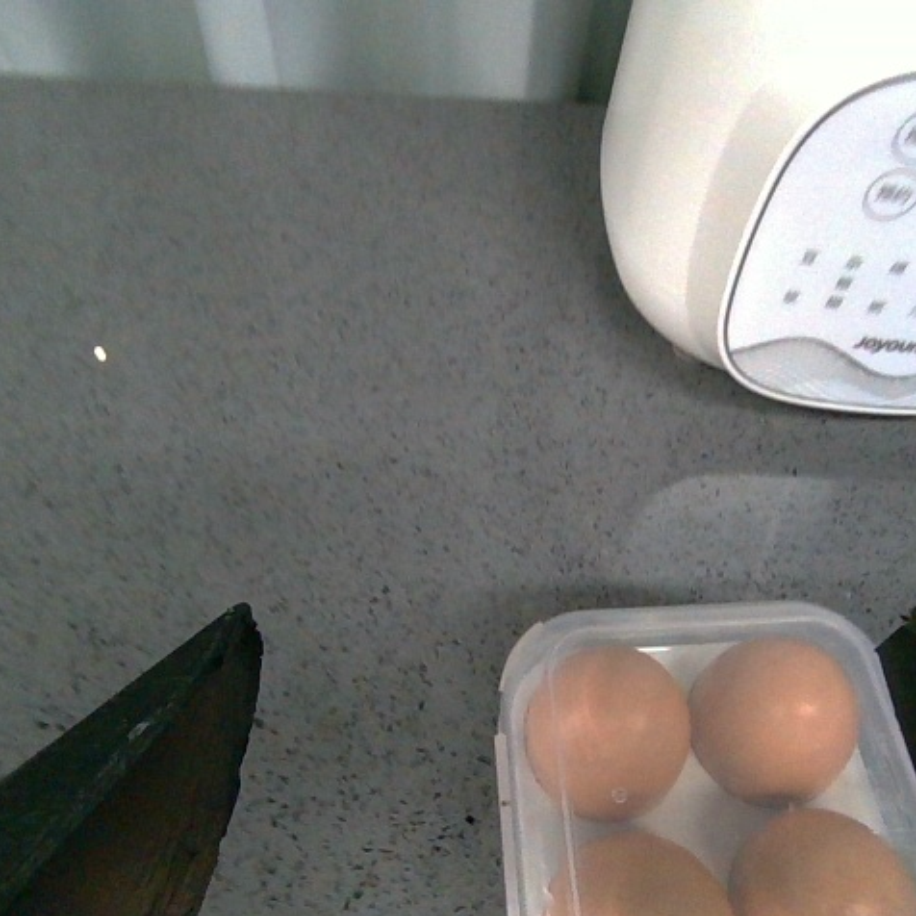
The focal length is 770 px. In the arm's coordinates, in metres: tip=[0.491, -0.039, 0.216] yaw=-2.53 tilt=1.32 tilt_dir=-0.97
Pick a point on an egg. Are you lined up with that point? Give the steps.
Egg: at (607, 728)
Going straight down, the gripper lands at: (522, 865)
Error right in the image ≈ 0.020 m
Error up in the image ≈ 0.028 m
Image right, in the arm's axes = (cos(yaw), sin(yaw)) = (cos(-2.53), sin(-2.53)) = (-0.819, -0.574)
Image up, in the arm's axes = (-sin(yaw), cos(yaw)) = (0.574, -0.819)
Move = error right × image right + error up × image up = 0.020 × (-0.819, -0.574) + 0.028 × (0.574, -0.819) = (0.000, -0.034) m
New position = tip + move = (0.491, -0.039) + (0.000, -0.034) = (0.491, -0.073) m
Distance to move = √(0.000² + (-0.034)²) = 0.034 m
Lined up (within 0.02 m)? 0.034 ≥ 0.02, so no
